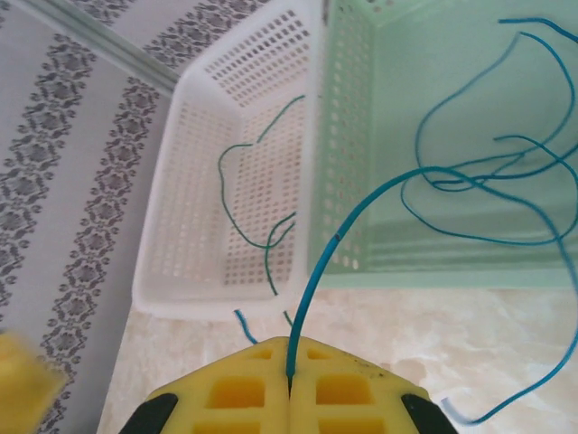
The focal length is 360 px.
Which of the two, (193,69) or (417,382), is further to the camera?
(193,69)

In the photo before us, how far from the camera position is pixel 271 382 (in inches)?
2.68

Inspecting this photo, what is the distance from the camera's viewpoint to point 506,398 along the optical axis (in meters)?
0.243

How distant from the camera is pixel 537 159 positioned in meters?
0.270

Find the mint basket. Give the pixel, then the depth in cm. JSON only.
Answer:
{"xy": [343, 136], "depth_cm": 34.3}

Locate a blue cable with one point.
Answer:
[318,271]

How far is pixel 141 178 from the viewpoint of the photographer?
720 millimetres

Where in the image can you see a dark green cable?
(223, 199)

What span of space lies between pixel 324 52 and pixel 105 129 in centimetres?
50.9

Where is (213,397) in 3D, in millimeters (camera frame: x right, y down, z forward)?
(-14, 34, 68)

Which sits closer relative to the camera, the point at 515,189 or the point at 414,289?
the point at 515,189

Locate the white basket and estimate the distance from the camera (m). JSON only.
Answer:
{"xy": [190, 227], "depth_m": 0.476}

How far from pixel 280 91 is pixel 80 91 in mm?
396

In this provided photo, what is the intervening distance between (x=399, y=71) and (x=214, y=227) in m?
0.303

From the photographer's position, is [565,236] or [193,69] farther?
[193,69]

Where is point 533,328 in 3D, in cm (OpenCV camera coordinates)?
(16.9, 7.5, 24.4)

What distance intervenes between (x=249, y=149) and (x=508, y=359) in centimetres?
40.0

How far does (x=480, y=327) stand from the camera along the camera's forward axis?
26.5 centimetres

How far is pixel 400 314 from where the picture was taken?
0.308m

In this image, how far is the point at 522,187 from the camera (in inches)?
10.68

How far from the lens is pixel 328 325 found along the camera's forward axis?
0.353 metres
